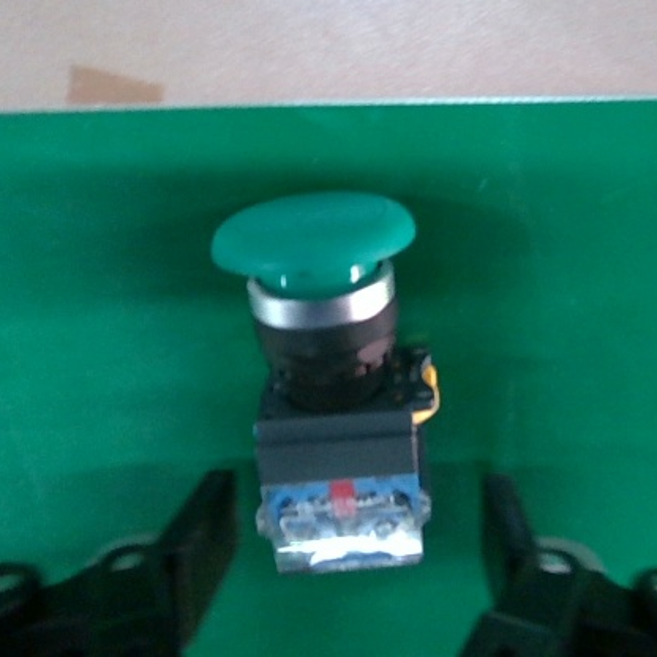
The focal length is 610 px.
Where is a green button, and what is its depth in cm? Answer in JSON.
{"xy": [307, 245], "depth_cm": 11.6}
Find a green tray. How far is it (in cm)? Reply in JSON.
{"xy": [654, 289], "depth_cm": 14.0}
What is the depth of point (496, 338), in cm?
14.2
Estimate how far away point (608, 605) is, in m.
0.11
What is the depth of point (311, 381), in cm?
12.1
